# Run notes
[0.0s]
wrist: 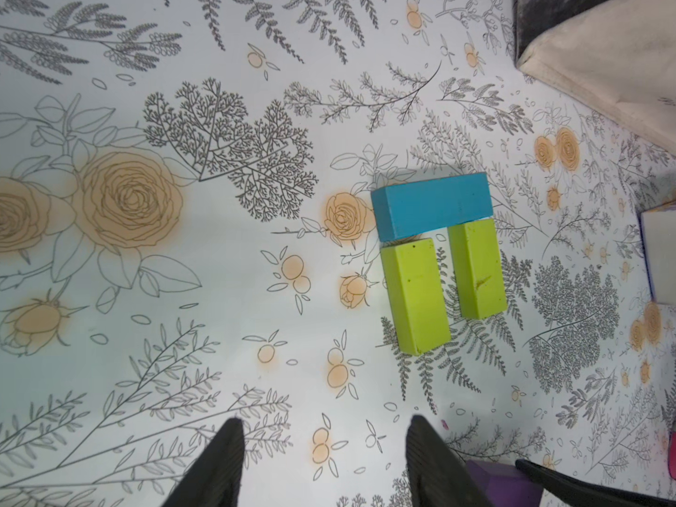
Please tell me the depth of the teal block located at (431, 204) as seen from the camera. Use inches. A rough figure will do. ~8 inches.
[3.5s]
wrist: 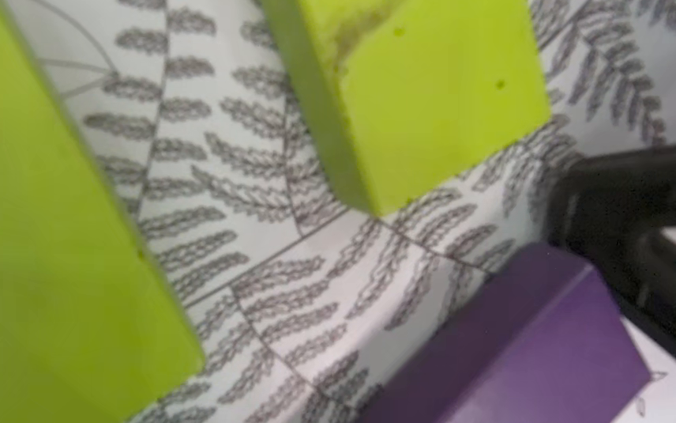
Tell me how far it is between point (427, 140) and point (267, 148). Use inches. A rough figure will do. ~1 inch.
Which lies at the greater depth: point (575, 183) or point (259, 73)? Point (575, 183).
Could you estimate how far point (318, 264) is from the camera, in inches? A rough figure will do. ~3 inches.
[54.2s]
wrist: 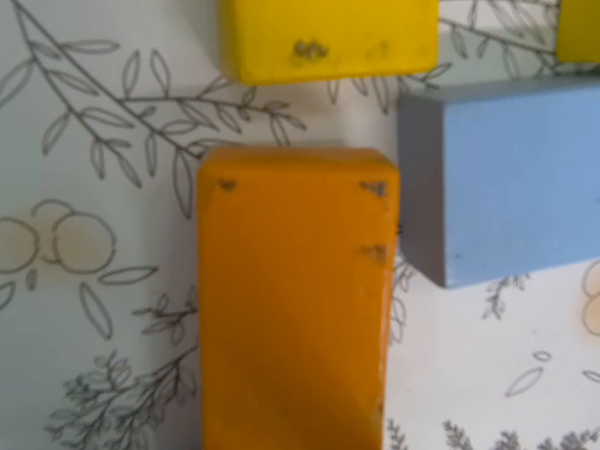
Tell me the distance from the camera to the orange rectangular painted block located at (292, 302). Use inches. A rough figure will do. ~3 inches.
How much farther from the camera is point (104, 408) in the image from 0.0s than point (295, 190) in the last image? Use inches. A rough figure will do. 2 inches.
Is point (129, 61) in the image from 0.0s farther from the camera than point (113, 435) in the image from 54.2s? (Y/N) Y.
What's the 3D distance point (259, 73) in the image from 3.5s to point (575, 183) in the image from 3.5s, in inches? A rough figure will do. ~2 inches.
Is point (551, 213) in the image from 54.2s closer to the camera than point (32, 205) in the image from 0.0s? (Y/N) Y.
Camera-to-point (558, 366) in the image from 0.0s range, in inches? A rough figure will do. ~11 inches.
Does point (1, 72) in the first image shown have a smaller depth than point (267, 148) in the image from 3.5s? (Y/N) N.
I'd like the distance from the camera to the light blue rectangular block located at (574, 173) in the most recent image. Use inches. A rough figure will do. ~4 inches.
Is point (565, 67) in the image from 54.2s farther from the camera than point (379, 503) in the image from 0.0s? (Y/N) N.
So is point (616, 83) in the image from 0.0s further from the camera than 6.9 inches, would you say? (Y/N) Y.
